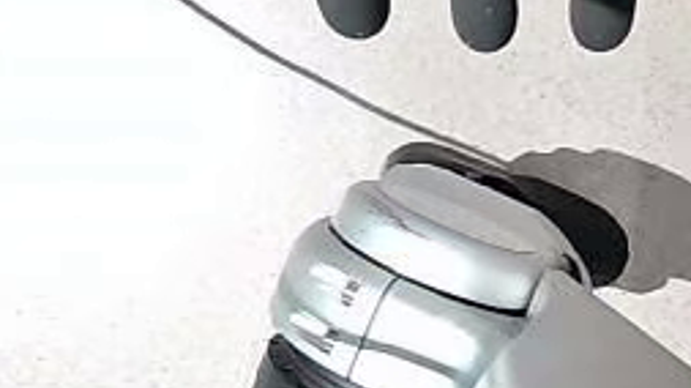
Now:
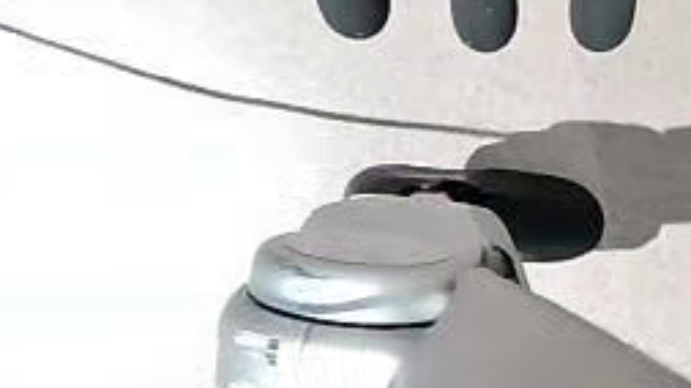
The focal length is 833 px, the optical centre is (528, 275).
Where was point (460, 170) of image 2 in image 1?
[498, 169]
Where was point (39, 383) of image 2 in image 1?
[23, 274]
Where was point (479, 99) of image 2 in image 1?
[537, 107]
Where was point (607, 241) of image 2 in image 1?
[622, 277]
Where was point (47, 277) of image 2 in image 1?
[62, 169]
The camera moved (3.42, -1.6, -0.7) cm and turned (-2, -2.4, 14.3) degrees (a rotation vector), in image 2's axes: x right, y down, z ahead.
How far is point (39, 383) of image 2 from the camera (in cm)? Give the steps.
Match in image 1: (23, 274)
Lens distortion: too large to triangulate
Depth by eye ≈ 61.3 cm
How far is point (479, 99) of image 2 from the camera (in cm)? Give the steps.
Match in image 1: (537, 107)
Lens distortion: small
Corrected for the turn = (537, 107) rotated by (2, 2.4, -14.3) degrees = (526, 75)
Shift in x = 526 − 479 = 47 px
Pixels from centre = 526 − 528 = -2 px
Depth = (focal length × move right − pixels from centre × move ahead) / shift = (833 × 3.42 − (-2) × (-0.7)) / 47 = (2848.86 − 1.4) / 47 = 2847.46 / 47 = 60.6 cm
